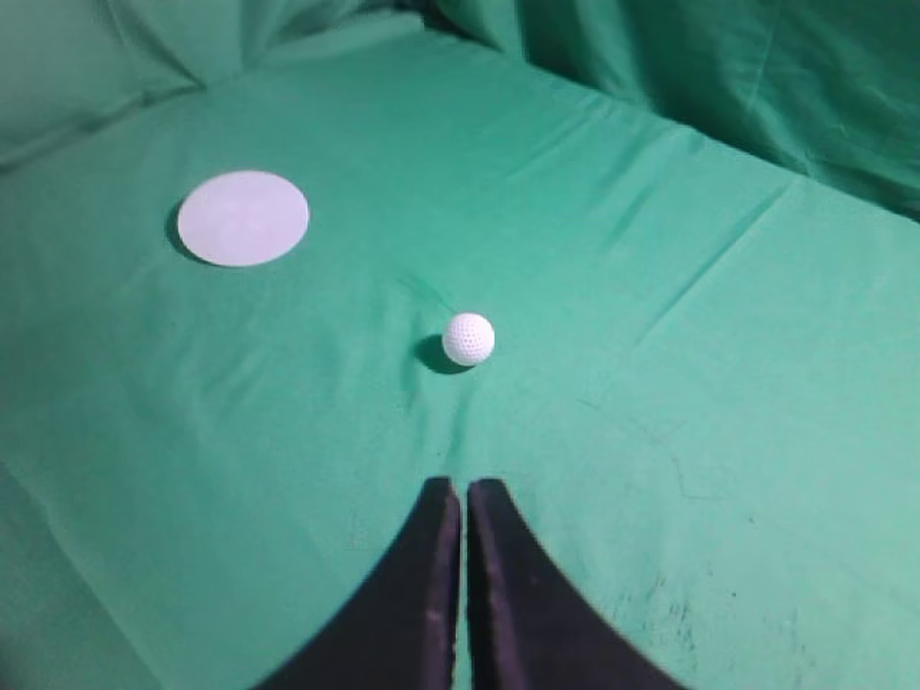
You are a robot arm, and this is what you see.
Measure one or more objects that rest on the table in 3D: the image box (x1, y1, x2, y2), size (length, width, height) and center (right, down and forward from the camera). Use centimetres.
1. white golf ball: [443, 312, 494, 367]; [3.8, 3.0, 3.9]; [0.7, 0.1, 53.4] cm

